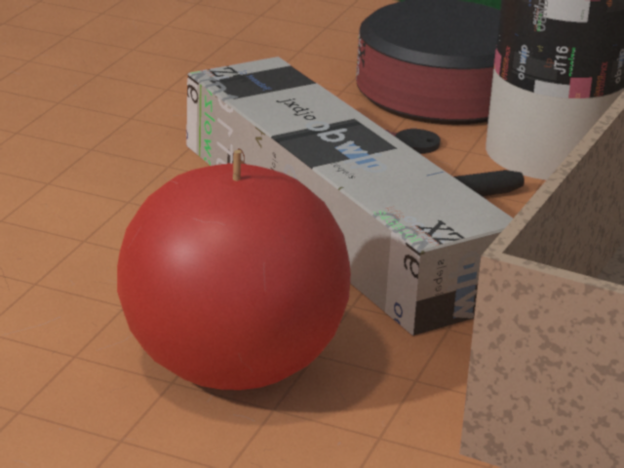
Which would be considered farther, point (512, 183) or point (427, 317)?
point (512, 183)

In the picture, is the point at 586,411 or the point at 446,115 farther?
the point at 446,115

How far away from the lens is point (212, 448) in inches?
20.97

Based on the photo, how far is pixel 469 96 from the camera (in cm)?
75.9

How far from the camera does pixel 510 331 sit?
508 millimetres

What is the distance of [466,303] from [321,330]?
8.7 cm

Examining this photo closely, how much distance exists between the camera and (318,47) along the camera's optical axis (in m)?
0.850

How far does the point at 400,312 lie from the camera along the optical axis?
0.604m

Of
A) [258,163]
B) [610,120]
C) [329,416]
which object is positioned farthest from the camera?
[258,163]

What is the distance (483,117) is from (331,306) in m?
0.253

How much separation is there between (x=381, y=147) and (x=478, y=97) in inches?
4.65

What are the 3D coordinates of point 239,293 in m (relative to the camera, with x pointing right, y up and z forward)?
(-0.023, -0.019, 0.520)

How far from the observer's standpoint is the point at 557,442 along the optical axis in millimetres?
517

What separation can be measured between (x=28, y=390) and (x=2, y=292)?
68 millimetres

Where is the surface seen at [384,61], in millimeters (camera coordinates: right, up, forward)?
(34, 81, 765)

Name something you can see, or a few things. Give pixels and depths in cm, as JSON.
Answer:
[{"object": "can", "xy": [429, 59], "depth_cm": 75.4}, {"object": "plug", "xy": [492, 181], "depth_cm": 70.0}]

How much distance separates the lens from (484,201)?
620mm

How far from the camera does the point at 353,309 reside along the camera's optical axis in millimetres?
615
